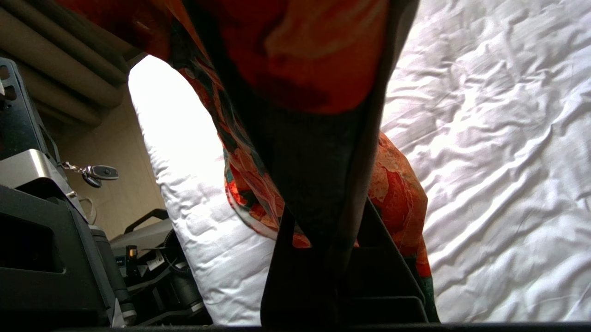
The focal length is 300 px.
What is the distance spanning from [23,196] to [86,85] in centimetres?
125.6

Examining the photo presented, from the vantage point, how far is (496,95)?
2.027 ft

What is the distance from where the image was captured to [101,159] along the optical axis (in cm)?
145.5

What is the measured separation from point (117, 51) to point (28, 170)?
1327mm

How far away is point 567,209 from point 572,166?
0.282ft

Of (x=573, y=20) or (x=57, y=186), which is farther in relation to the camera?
(x=573, y=20)

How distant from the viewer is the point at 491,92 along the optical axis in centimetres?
62.1

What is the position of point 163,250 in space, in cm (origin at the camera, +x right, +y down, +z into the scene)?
(-45.3, 28.7, 101.5)

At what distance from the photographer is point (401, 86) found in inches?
25.89

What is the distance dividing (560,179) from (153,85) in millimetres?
940

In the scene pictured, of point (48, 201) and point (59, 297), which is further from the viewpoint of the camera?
point (48, 201)

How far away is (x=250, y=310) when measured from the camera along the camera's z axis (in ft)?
1.901

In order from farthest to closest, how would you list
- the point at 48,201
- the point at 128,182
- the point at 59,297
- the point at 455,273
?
the point at 128,182 > the point at 455,273 > the point at 48,201 > the point at 59,297

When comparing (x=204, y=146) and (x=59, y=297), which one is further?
(x=204, y=146)

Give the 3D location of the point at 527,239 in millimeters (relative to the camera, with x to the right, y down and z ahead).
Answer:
(424, 131, 532)

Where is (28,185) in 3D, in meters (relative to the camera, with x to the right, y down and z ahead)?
(-0.376, 0.026, 0.414)

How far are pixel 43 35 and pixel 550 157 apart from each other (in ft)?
5.496

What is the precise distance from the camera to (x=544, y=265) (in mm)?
516

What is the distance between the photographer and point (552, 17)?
645 millimetres

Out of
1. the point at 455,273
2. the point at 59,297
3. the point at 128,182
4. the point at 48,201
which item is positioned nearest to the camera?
the point at 59,297

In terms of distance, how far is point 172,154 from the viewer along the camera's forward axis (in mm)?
711

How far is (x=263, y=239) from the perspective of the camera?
609 millimetres
